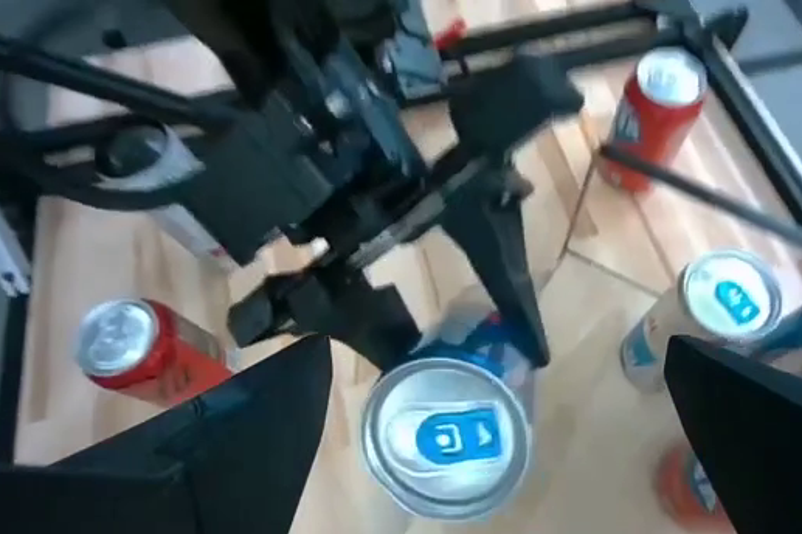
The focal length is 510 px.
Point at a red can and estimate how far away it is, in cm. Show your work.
Pixel: (151, 357)
Edges: (141, 397), (168, 308)
Apparent size = sqrt((168 - 141)^2 + (397 - 308)^2) = 93 px
Real size ≈ 6.3 cm
Depth = focal length * real size / apparent size = 510 * 6.3 / 93 = 34.5 cm
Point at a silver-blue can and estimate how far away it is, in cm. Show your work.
Pixel: (447, 412)
Edges: (404, 364), (520, 481)
Apparent size = sqrt((520 - 404)^2 + (481 - 364)^2) = 165 px
Real size ≈ 4.8 cm
Depth = focal length * real size / apparent size = 510 * 4.8 / 165 = 14.8 cm
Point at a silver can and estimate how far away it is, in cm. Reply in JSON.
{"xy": [720, 303], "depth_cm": 26.3}
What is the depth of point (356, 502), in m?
0.39
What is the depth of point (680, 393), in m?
0.10
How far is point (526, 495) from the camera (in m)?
0.35
